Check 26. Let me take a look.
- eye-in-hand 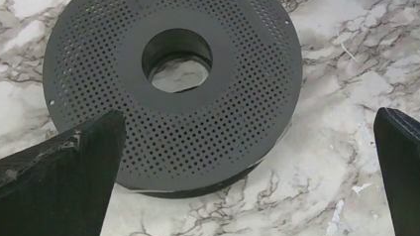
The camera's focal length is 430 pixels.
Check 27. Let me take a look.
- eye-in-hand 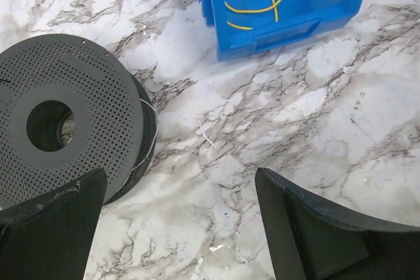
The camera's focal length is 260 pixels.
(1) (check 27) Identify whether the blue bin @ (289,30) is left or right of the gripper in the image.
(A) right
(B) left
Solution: (A)
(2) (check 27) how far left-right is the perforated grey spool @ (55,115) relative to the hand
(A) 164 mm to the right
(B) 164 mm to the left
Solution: (B)
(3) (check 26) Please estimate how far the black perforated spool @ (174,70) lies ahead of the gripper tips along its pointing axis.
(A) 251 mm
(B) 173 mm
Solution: (B)
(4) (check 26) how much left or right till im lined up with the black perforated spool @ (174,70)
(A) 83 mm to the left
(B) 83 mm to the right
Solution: (A)
